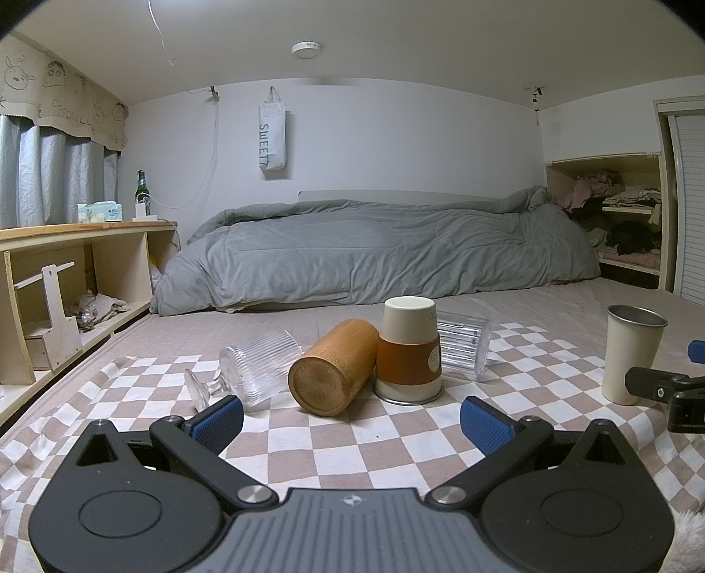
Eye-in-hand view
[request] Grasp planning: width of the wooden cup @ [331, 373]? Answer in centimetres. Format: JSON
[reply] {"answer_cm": 6.2}
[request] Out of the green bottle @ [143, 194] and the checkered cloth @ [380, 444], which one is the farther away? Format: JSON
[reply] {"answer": "green bottle"}
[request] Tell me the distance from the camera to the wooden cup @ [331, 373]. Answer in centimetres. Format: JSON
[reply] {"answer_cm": 30.1}
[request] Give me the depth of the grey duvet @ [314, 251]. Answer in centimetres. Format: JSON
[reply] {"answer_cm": 105.5}
